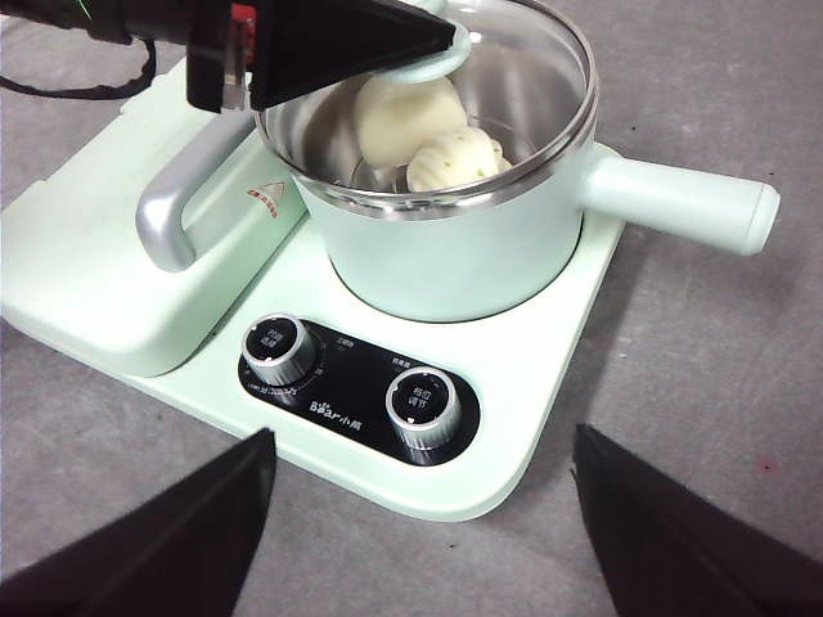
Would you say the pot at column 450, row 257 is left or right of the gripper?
right
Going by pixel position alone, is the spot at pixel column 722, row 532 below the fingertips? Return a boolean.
True
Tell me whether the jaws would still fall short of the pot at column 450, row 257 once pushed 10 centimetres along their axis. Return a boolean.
True
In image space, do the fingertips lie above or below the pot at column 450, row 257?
Below
